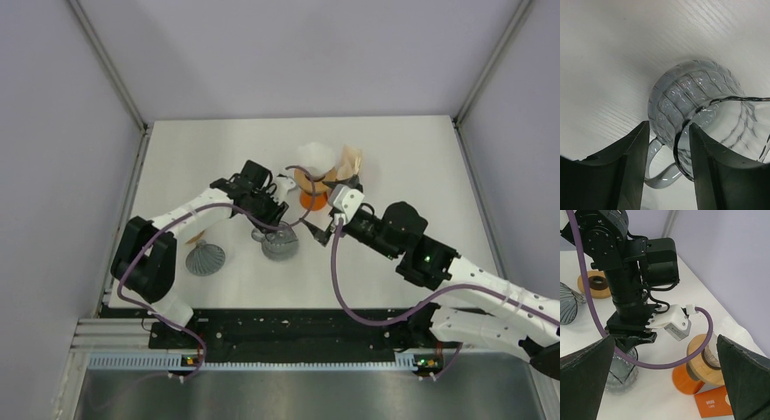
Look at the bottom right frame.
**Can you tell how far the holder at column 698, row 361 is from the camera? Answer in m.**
Close to 0.353 meters.

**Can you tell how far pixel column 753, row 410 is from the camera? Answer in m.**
Close to 0.085 meters.

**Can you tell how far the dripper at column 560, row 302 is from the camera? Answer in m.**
Close to 0.464 meters.

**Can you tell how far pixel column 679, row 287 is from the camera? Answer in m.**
Close to 0.718 meters.

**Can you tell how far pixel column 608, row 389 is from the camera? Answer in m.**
Close to 0.394 meters.

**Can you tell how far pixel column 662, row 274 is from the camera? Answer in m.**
Close to 0.258 meters.

